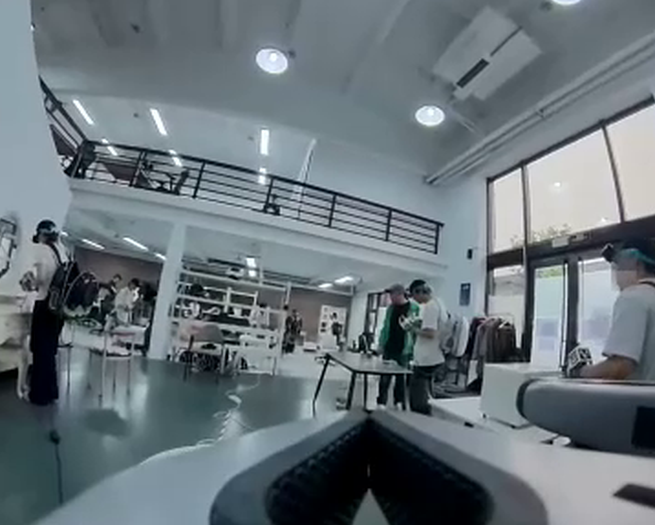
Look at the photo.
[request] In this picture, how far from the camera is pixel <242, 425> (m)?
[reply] 2.521 metres
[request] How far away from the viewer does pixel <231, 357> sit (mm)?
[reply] 4508 millimetres
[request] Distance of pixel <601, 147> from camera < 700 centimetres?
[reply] Yes
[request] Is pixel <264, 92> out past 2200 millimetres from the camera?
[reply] Yes
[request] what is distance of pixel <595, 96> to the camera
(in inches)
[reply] 103.4 inches
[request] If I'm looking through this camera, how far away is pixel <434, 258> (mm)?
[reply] 5656 millimetres
